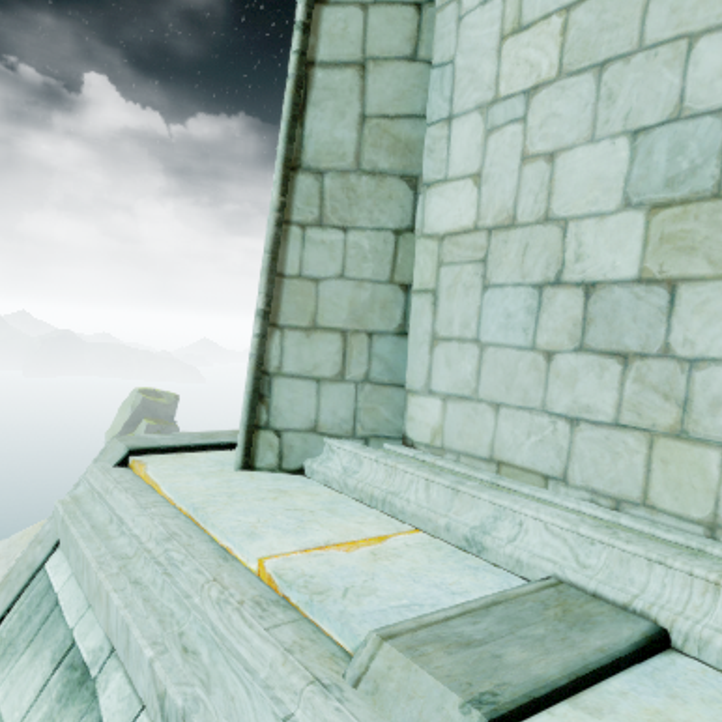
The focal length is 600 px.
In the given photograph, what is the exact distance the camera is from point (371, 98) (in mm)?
4320

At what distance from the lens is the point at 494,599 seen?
7.60ft

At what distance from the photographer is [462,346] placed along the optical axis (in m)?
3.87

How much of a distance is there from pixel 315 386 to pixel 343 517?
1.22m

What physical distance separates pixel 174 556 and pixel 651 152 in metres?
3.04

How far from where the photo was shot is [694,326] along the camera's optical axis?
2638 millimetres

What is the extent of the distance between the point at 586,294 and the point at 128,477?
3.43m

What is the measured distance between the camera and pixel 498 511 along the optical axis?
3.00 metres

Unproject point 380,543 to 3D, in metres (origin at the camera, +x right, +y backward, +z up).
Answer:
(0.11, -3.10, -0.99)

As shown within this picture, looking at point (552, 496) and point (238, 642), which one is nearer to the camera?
point (238, 642)

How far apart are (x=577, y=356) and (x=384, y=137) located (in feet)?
6.95

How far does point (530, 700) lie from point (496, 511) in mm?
1377

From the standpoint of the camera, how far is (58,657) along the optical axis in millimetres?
3437

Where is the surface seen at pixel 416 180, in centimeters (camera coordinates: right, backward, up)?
(39, -428, 120)

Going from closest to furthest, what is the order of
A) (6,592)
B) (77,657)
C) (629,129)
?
(629,129) < (77,657) < (6,592)

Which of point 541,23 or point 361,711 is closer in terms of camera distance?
point 361,711

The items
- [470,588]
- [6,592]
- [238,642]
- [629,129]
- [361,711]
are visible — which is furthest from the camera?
[6,592]

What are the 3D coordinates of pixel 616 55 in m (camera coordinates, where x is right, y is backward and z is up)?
(1.25, -3.07, 1.46)

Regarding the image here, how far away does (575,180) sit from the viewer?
3216mm

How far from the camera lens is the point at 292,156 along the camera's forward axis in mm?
4425

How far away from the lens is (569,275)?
3.21 metres

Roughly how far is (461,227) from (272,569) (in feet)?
7.93

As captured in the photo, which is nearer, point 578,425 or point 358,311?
point 578,425
